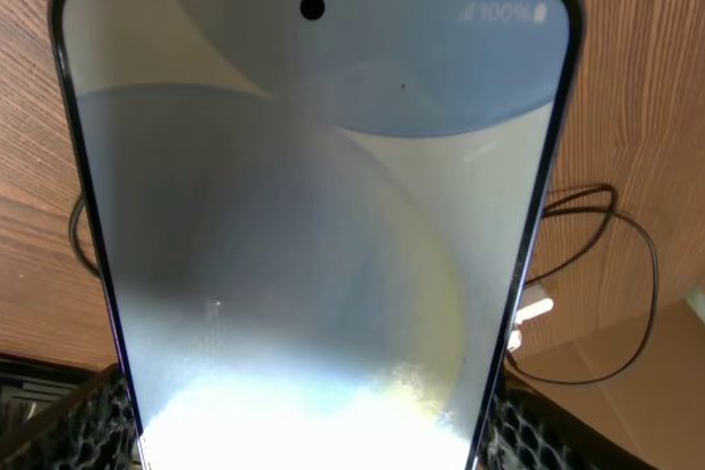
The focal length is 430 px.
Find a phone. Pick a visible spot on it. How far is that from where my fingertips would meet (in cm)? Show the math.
Where the fingertips would meet: at (312, 388), depth ≈ 9.5 cm
Phone: at (313, 135), depth ≈ 6.2 cm
Ahead = object depth − fingertip depth = 6.2 − 9.5 = -3.3 cm
Right of the fingertips ≈ 0.1 cm
Down from the fingertips ≈ -4.8 cm
Straight-line distance = √(ahead² + right² + down²) = √((-3.3)² + 0.1² + (-4.8)²) = 5.8 cm
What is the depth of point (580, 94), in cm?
30.3
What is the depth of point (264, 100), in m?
0.061
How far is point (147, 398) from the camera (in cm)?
8.4
